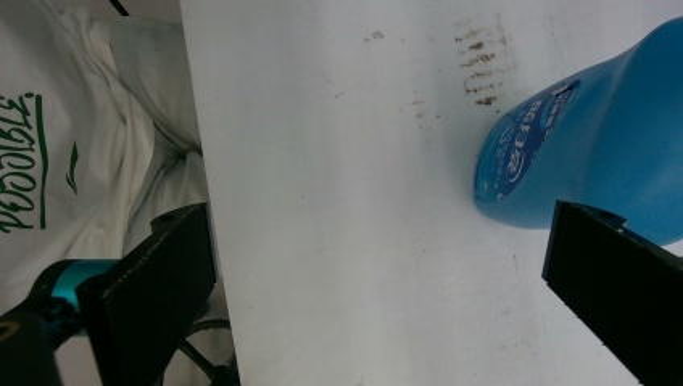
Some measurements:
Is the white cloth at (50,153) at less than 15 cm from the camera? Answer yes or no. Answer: No
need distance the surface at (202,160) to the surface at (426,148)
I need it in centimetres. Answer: Estimated: 29.7 cm.
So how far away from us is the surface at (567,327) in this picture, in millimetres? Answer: It's about 270 mm away.
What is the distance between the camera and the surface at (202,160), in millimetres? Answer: Maybe 448 mm.
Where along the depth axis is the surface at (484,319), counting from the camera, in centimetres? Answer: The depth is 27.5 cm.
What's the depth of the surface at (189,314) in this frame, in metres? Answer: Somewhere near 0.084 m.
